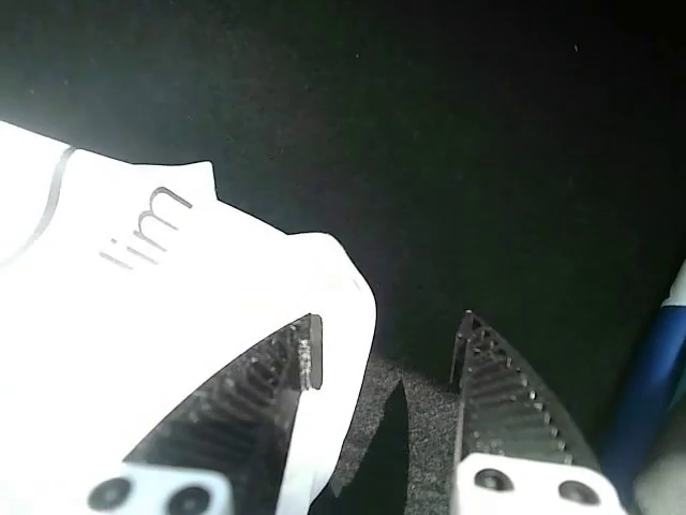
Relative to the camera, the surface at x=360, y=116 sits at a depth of 0.20 meters.
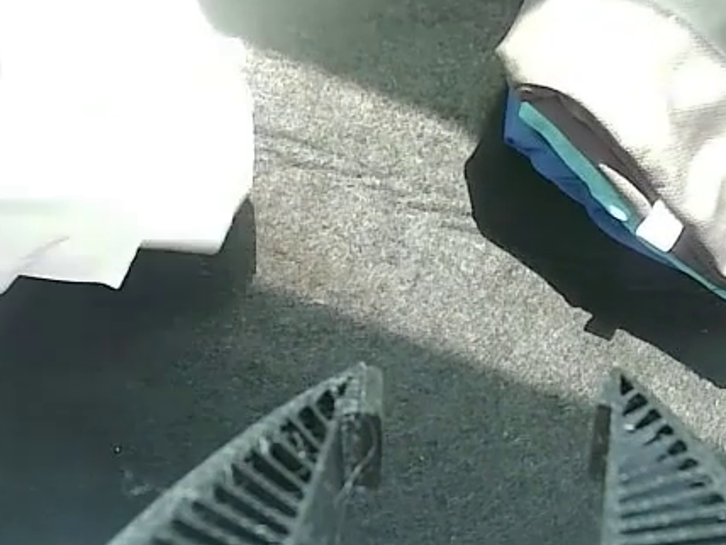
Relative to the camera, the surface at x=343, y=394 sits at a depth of 0.13 meters.
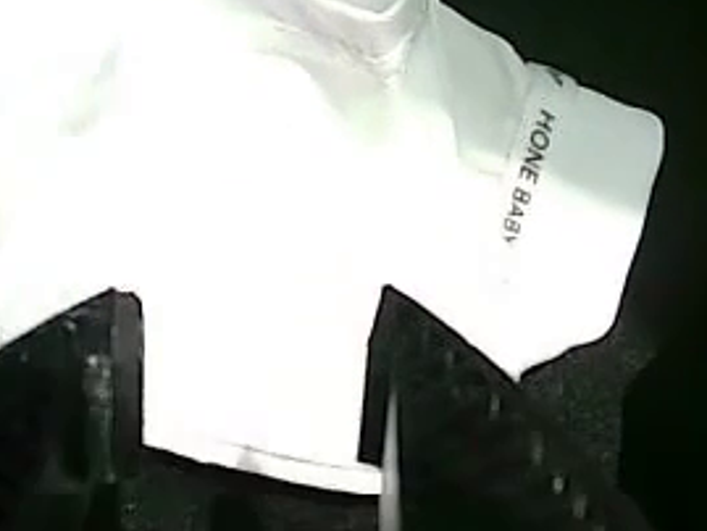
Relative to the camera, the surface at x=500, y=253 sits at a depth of 0.25 meters.
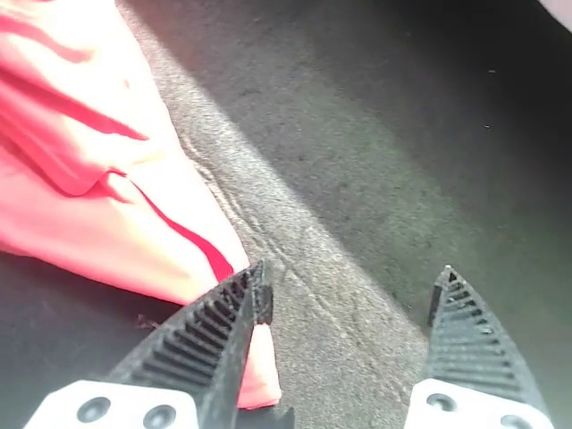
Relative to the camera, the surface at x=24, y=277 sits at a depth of 0.28 meters.
